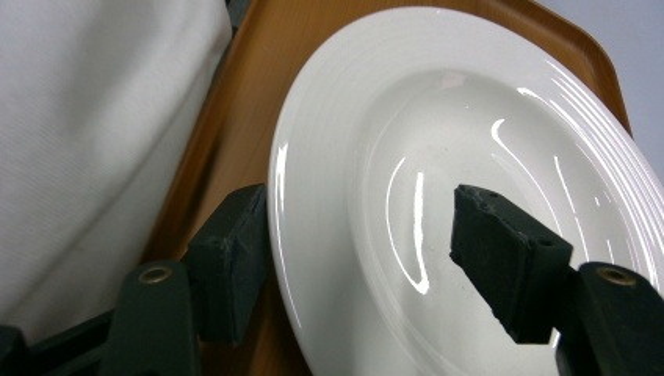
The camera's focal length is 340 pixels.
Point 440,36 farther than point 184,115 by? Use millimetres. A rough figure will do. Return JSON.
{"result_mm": 35}
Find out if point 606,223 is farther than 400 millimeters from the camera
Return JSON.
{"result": false}
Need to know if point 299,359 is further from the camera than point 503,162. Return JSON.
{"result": false}
